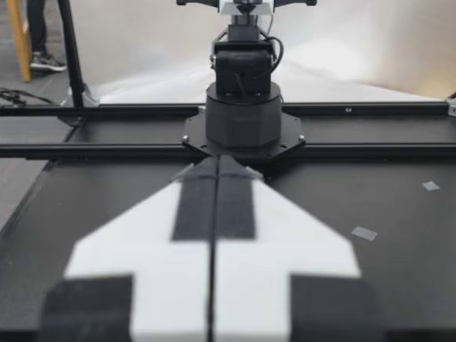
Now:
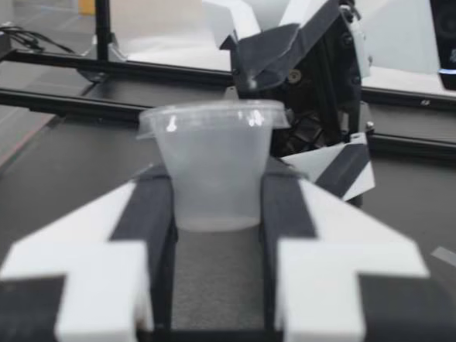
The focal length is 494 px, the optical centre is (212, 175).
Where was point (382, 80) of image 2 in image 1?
[314, 94]
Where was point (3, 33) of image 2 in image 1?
out of view
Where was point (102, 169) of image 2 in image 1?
[97, 202]
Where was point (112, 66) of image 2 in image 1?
[87, 111]
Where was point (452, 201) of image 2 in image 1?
[368, 190]
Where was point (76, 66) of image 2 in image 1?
[56, 114]
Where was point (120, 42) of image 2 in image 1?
[91, 90]
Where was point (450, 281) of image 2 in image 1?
[363, 250]
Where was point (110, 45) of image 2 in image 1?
[83, 93]
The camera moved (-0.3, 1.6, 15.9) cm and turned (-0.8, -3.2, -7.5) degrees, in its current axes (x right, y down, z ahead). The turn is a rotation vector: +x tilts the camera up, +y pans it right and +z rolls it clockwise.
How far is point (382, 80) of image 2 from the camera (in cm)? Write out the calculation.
Same point in image 1: (314, 94)
Lens distortion: small
Without the rotation = (314, 94) rotated by (0.8, 3.2, 7.5) degrees = (354, 102)
Parallax in x = 354 - 382 = -28 px
Pixels from centre = 354 - 212 = 142 px
Depth = (focal length × move right - pixels from centre × move ahead) / parallax = (494 × (-0.3) - 142 × 15.9) / (-28) = (-148.2 - 2257.8) / (-28) = -2406 / (-28) = 85.9 cm
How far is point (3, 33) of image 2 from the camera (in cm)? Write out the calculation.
Same point in image 1: out of view, so can't triangulate
Estimated depth ≈ 83.3 cm
